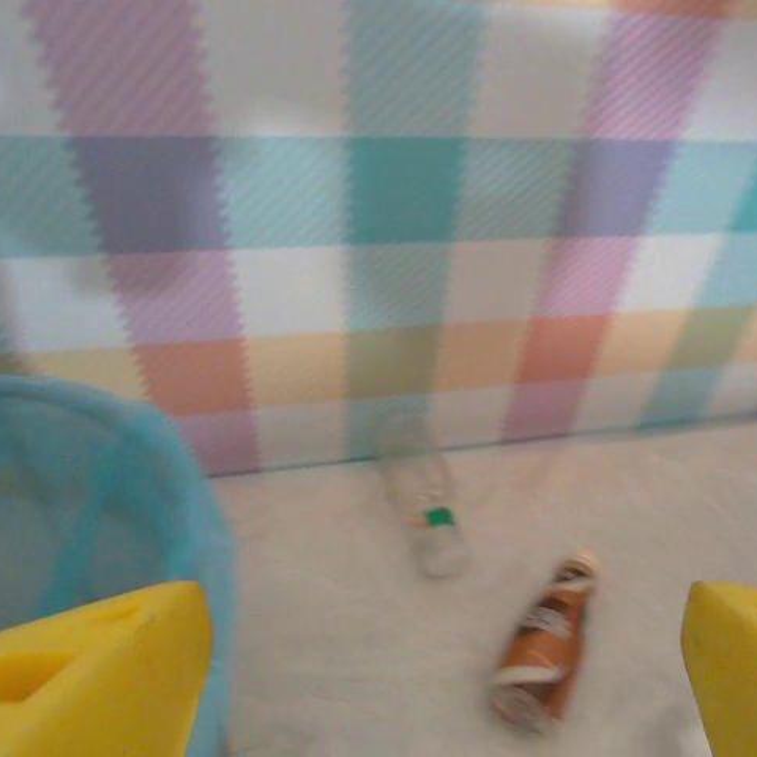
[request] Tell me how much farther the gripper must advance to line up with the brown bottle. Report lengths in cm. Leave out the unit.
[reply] 24.3
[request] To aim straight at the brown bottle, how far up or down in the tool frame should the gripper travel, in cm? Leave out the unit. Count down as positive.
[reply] 32.3
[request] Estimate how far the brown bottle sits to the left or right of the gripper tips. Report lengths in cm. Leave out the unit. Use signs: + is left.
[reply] -6.7
